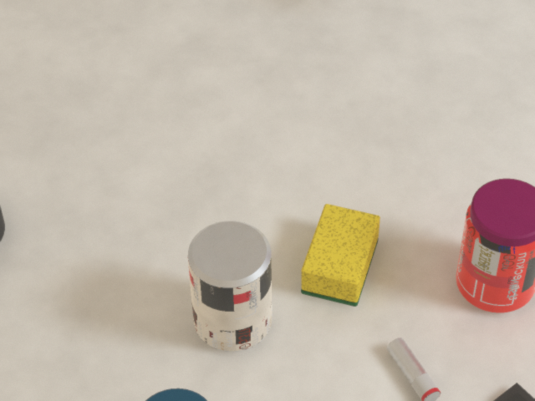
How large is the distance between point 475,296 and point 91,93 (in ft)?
1.577

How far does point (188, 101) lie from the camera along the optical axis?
1476 mm

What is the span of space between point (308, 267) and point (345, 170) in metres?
0.163

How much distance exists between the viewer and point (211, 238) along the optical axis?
1218 millimetres

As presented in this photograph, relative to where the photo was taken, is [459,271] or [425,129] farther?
[425,129]

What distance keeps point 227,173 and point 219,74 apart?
14.3 centimetres

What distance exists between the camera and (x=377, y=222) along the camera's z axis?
4.330 feet

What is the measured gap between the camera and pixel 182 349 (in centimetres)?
127.5

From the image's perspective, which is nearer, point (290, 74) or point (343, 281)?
point (343, 281)

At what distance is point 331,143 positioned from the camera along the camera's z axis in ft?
4.712

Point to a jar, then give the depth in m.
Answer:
(499, 246), 1.220 m

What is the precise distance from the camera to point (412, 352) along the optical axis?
1.254m

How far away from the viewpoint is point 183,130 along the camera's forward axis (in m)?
1.449

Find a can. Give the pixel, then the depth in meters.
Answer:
(231,285), 1.189 meters

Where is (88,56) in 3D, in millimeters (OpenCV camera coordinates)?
(-199, -160, 1522)

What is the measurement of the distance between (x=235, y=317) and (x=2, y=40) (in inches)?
19.75

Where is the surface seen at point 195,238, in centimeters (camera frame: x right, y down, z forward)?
(-6.4, 3.4, 122.0)

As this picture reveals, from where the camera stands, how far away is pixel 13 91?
58.59 inches
